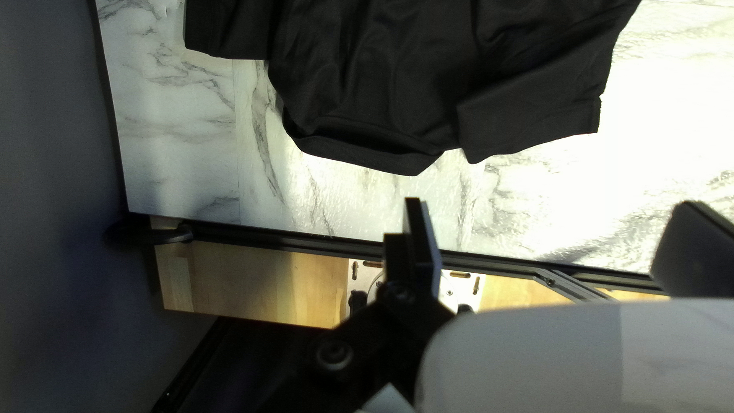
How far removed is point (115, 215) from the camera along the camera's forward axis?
1.856 feet

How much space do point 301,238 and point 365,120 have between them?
7.20 inches

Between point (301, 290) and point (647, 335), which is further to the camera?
point (301, 290)

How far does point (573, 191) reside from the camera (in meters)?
0.499

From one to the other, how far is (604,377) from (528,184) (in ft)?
1.540

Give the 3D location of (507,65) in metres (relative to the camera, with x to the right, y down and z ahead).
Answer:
(0.147, -0.159, 0.436)

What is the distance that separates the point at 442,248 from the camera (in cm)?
54.9

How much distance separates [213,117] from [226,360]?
56.3cm

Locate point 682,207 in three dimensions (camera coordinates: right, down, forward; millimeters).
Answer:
(102, -3, 135)

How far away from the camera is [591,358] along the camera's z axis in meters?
0.067

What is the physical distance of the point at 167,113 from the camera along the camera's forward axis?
0.511 m

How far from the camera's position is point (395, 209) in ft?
1.750

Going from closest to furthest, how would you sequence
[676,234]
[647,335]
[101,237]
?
1. [647,335]
2. [676,234]
3. [101,237]

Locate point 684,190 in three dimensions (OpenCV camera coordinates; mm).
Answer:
(370, -31, 484)

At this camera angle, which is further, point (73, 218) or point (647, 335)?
point (73, 218)

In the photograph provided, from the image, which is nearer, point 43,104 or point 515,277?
point 43,104

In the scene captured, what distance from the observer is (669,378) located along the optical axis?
0.063m

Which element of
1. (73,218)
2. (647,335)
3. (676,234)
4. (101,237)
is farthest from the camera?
(101,237)

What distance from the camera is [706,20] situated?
1.358ft

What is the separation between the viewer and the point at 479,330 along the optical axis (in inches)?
2.88

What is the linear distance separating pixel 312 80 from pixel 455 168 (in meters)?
0.197

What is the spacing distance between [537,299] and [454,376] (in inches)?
21.82

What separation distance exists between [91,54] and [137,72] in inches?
2.10
